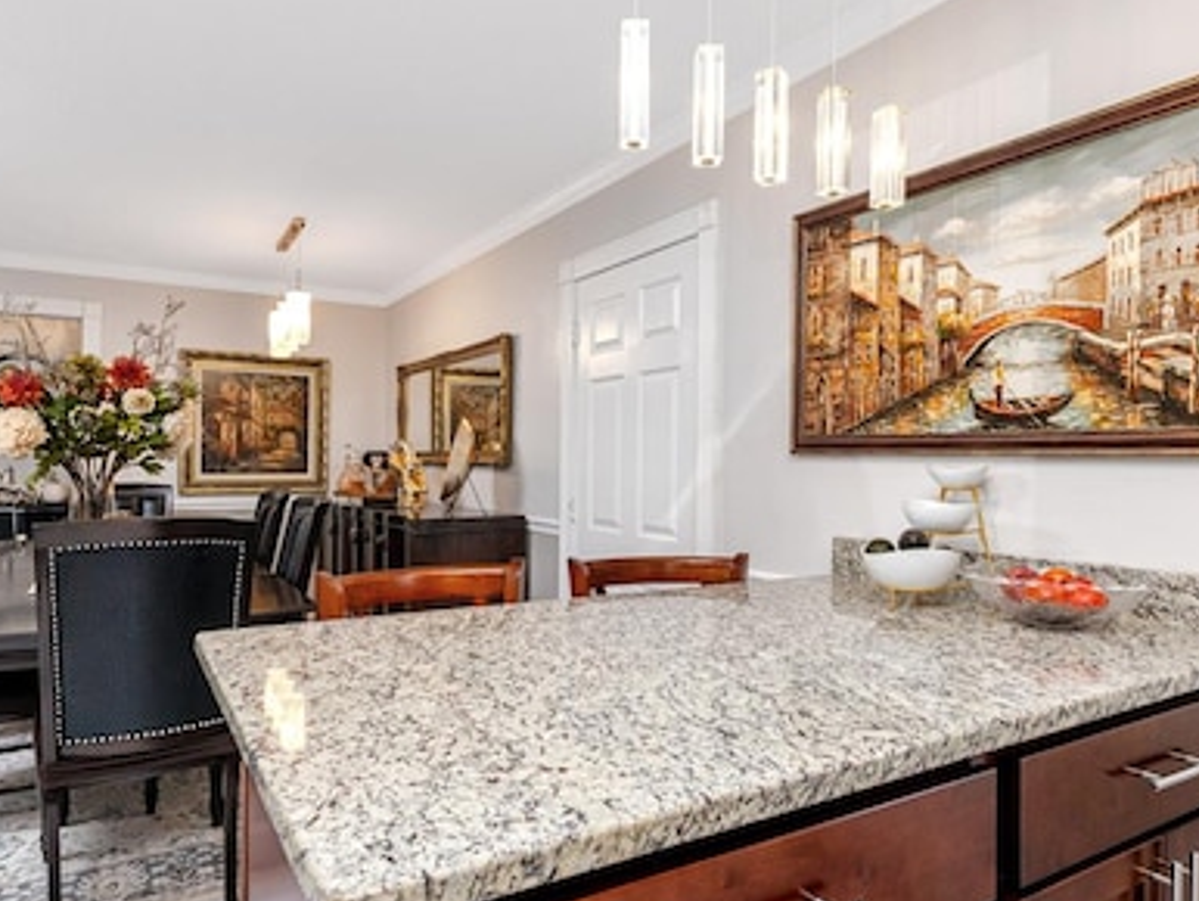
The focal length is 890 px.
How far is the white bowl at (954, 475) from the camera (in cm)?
199.0
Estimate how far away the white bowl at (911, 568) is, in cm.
172.0
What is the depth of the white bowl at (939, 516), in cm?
193.4
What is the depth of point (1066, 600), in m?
1.540
